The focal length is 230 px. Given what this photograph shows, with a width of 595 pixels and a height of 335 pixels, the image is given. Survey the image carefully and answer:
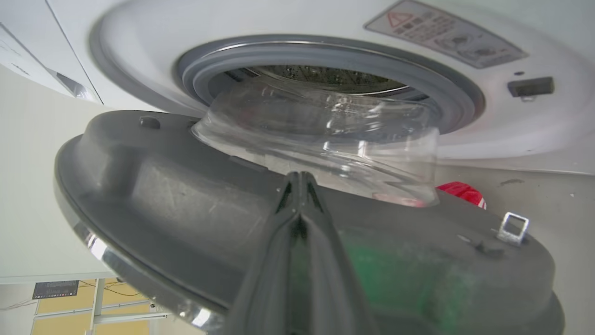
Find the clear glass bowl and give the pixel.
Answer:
(326, 135)

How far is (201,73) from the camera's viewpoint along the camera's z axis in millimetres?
185

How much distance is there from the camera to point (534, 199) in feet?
1.519

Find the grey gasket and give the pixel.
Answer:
(446, 97)

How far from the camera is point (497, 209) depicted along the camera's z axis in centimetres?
51.0

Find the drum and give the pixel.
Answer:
(326,77)
